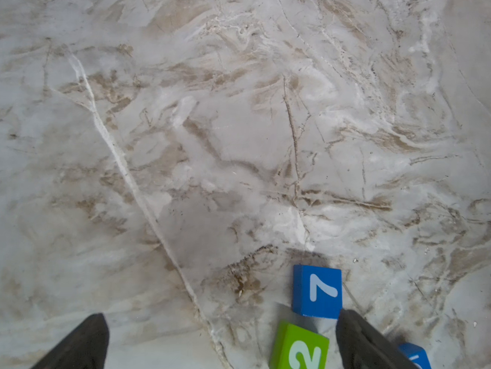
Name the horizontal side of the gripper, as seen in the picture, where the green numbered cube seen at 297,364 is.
Right.
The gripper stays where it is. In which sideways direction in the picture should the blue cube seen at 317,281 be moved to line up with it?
Left.
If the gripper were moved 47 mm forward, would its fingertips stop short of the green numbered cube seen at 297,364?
No.
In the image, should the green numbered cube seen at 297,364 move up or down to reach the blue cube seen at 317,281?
Up.
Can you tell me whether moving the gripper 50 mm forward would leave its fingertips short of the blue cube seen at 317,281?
Yes.
